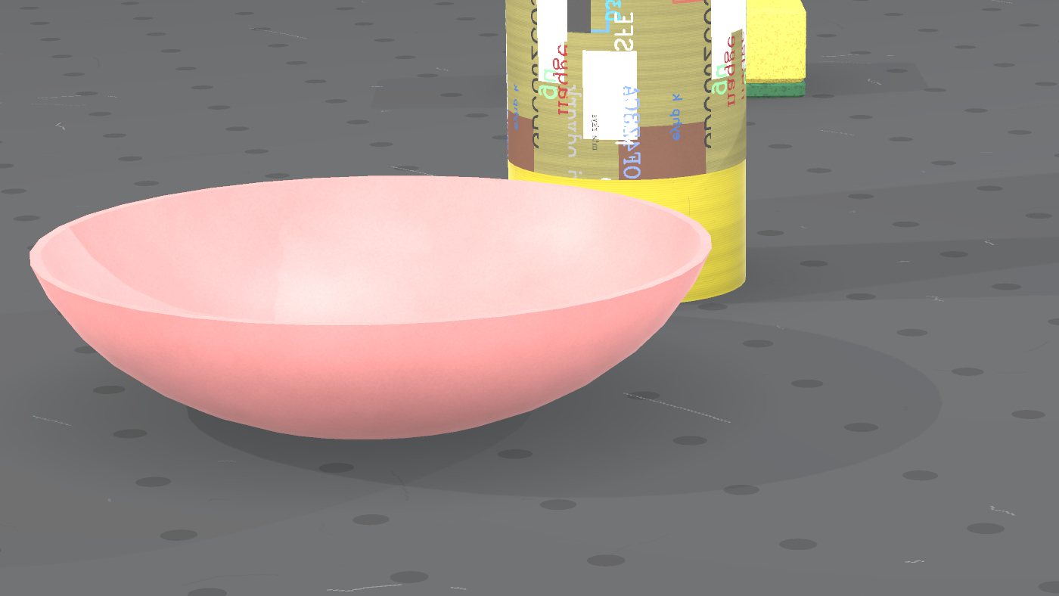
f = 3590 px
depth from camera for the bowl at [371, 277]
[A] 350.0 centimetres [B] 194.4 centimetres [C] 630.2 centimetres [D] 108.0 centimetres
-> D
Tell me the depth offset from the point at [436, 473] to the point at [677, 323].
[A] 36.8 centimetres [B] 23.9 centimetres [C] 15.6 centimetres
-> C
What's the camera's distance to the point at [1030, 310]?
[A] 110.6 centimetres [B] 61.3 centimetres
-> A
I'm checking: the point at [513, 345] further than 70 centimetres from the camera?
[A] No [B] Yes
-> B
